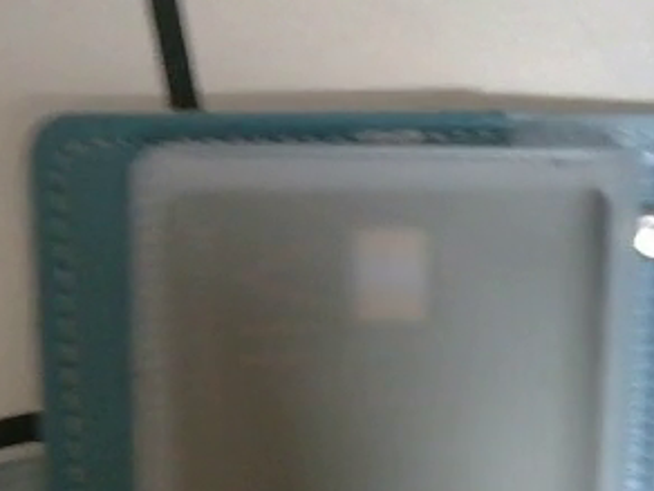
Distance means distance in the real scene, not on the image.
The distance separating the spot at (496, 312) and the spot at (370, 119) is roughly 30 millimeters.
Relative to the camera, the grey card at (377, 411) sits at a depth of 117 millimeters.
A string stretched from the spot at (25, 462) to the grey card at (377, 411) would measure 45 millimeters.
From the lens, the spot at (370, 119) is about 112 millimeters away.
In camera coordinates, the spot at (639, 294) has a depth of 121 millimeters.
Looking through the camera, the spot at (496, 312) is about 118 millimeters away.
